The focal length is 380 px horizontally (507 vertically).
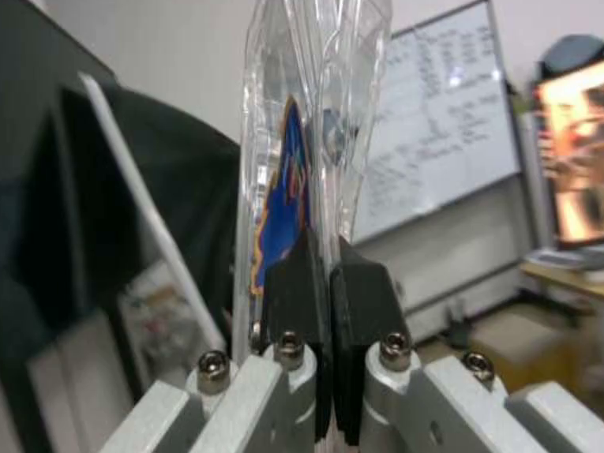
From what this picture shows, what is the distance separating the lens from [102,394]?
1.094 m

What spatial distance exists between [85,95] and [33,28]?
19.4 centimetres

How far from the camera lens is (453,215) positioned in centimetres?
260.1

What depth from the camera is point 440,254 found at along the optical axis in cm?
262.1

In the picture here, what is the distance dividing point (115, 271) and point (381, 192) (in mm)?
1802

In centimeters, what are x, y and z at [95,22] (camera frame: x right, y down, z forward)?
(-126.5, -93.6, 229.4)

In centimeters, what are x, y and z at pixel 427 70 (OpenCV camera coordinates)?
(79.0, -73.8, 245.9)

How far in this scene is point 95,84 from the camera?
0.990 meters

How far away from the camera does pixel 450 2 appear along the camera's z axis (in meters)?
2.483

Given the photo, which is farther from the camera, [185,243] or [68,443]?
[185,243]

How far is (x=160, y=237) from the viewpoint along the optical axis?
3.486ft

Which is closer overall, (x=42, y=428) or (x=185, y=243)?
(x=42, y=428)

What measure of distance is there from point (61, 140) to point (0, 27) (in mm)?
209

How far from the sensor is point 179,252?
43.46 inches

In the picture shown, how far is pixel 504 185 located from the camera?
8.548 feet

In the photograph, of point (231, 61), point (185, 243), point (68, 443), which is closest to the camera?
point (68, 443)

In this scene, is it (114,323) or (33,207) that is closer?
(33,207)

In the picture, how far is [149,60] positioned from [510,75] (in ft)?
7.567

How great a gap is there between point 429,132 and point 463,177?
0.316 meters

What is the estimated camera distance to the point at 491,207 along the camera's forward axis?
2612mm

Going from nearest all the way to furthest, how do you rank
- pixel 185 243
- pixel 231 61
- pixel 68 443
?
pixel 68 443 → pixel 185 243 → pixel 231 61

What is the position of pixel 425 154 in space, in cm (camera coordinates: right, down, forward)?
(78.8, -34.7, 249.5)

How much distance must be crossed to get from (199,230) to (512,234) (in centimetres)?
232.6
